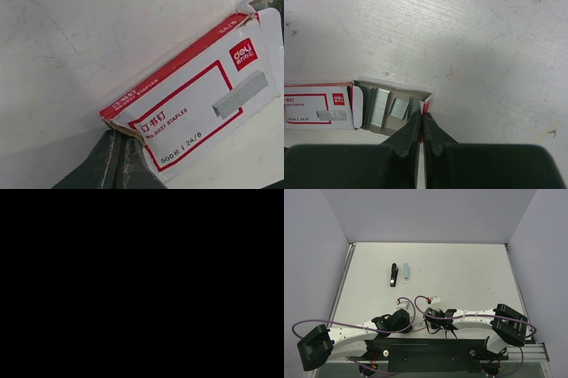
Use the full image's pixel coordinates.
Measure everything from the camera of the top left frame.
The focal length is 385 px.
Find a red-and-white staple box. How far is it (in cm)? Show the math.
Position in the image: (199, 109)
Endpoints: (180, 52), (236, 127)
Apparent span = √((236 - 180)² + (127 - 52)²) = 94 px
True span ≈ 3.9 cm
Depth = focal length · true span / apparent span = 385 · 3.9 / 94 = 16.0 cm
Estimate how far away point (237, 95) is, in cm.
15.3
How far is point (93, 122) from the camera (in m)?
0.146
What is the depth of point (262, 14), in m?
0.150
